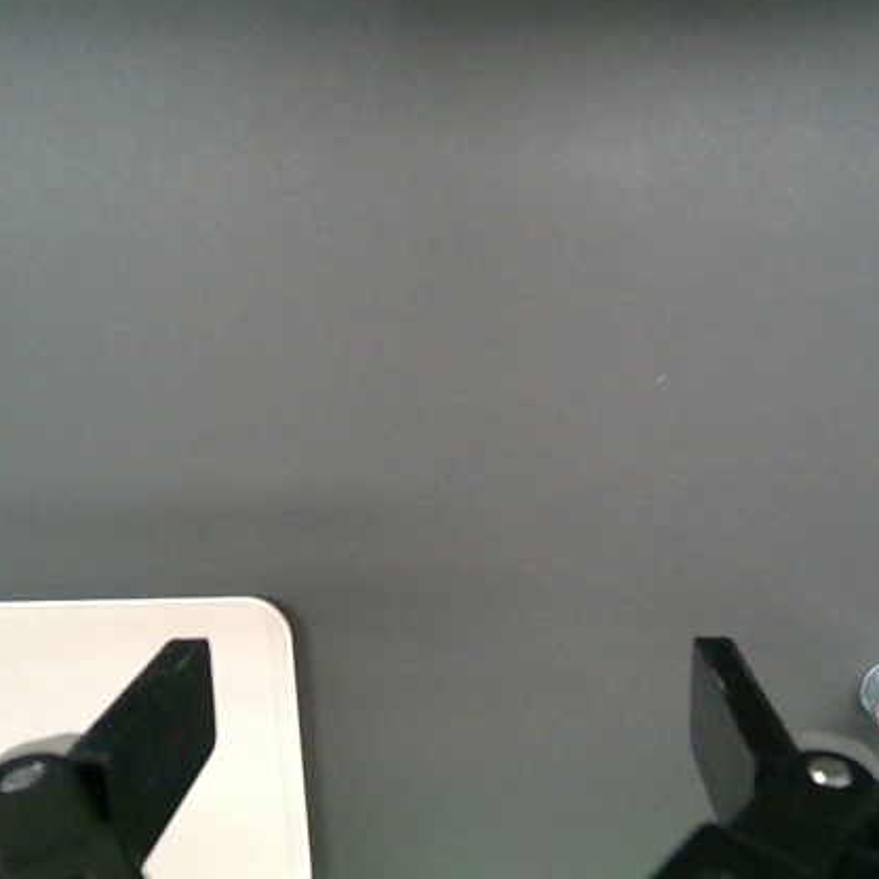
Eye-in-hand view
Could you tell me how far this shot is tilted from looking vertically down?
13°
